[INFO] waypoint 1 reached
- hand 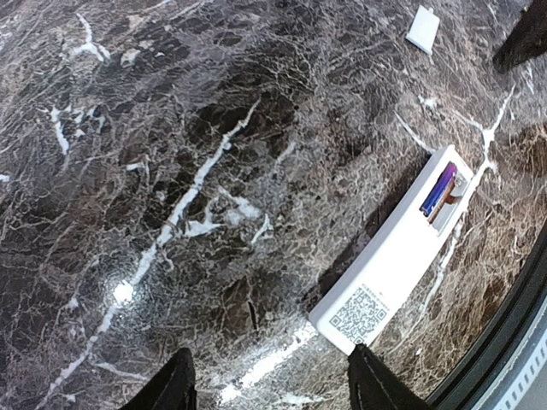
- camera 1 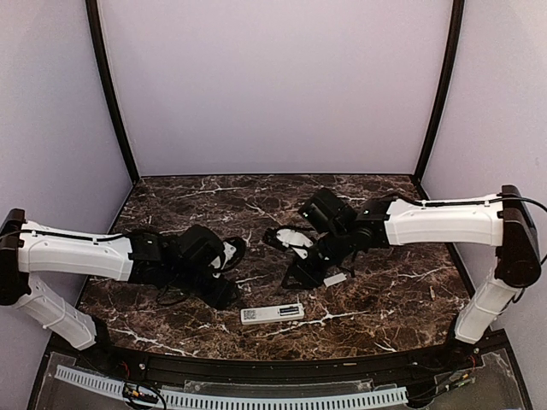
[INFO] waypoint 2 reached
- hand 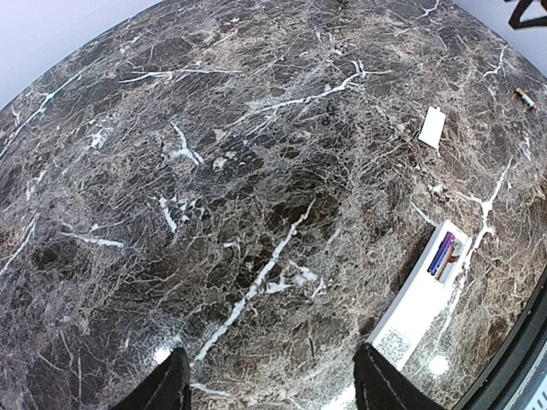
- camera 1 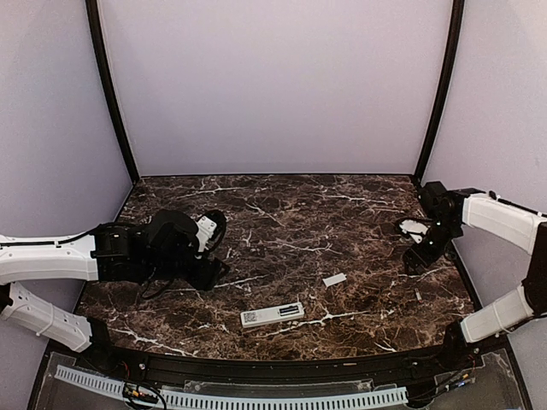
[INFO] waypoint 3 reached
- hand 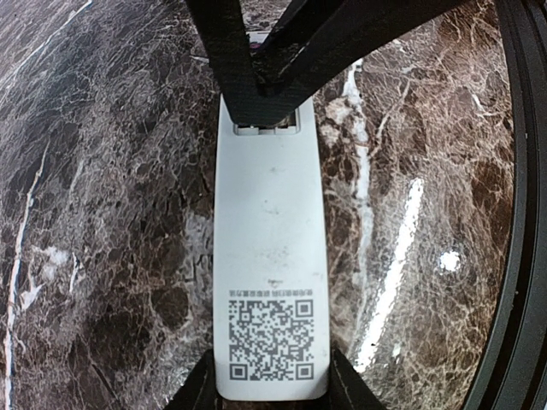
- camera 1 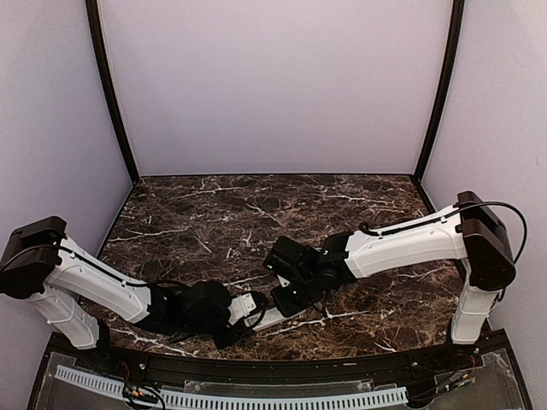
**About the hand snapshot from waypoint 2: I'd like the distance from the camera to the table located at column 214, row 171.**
Around 28.2 cm.

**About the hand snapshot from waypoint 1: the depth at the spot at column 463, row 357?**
Around 17.2 cm.

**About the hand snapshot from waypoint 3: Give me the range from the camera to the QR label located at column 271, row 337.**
Around 8.0 cm.

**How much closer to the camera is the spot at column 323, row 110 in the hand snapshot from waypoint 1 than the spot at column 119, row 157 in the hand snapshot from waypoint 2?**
11.1 cm.

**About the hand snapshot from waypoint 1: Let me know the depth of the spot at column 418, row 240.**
Around 15.5 cm.

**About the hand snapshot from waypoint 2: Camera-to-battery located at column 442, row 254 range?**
Around 22.5 cm.

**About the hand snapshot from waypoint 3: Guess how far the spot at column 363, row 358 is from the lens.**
Around 9.5 cm.

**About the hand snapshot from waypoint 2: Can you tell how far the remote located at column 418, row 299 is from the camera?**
Around 20.9 cm.

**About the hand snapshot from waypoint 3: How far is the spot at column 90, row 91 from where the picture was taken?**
Around 14.3 cm.

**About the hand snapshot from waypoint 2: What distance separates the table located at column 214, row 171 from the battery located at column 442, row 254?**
Around 22.7 cm.

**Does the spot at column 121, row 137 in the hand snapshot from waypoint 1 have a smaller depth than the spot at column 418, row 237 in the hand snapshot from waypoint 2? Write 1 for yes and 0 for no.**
1

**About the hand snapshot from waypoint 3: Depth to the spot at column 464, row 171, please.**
Around 11.3 cm.

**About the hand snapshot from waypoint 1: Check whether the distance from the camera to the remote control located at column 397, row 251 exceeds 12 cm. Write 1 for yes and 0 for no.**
1

